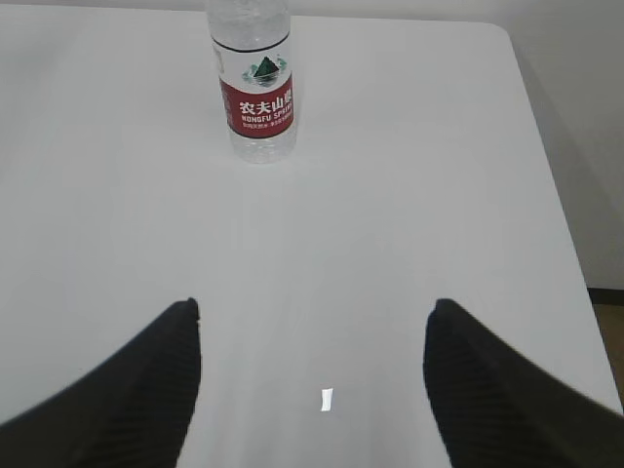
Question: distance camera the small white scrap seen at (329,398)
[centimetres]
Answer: 32.5

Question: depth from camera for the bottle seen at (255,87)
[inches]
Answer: 15.4

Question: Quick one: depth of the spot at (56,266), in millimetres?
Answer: 388

